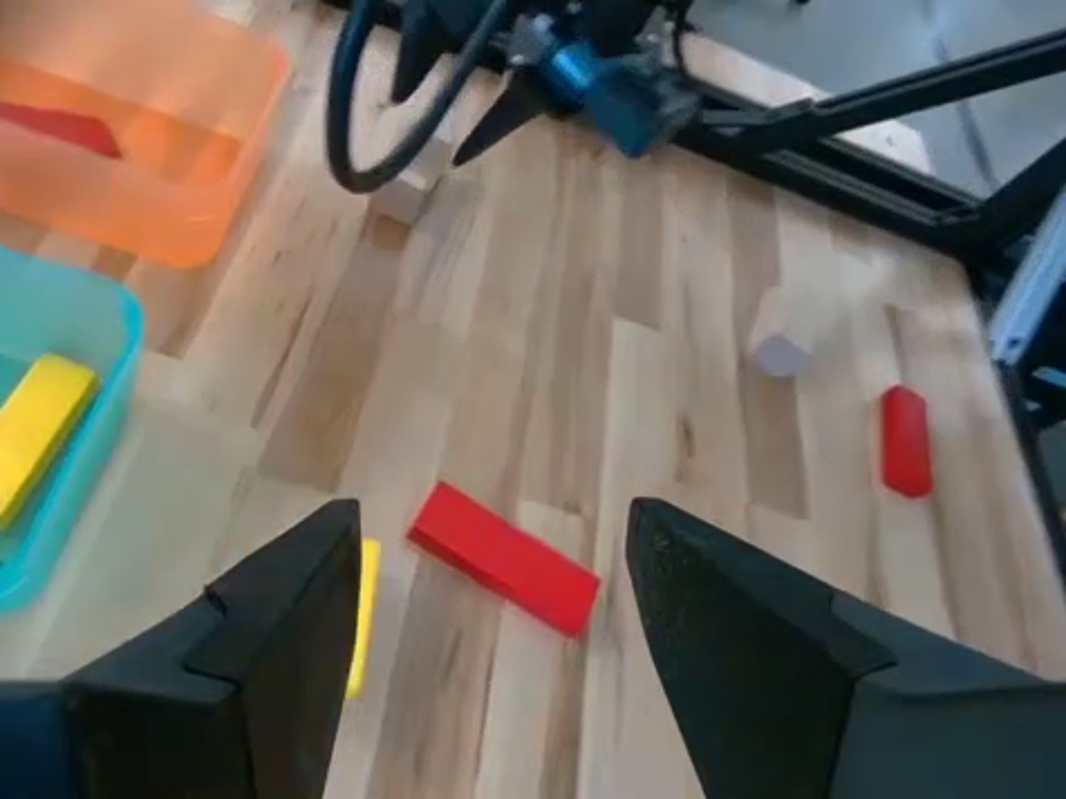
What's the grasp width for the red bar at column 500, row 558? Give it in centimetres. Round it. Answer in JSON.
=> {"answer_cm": 3}
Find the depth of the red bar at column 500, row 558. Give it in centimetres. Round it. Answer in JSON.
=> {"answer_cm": 33}
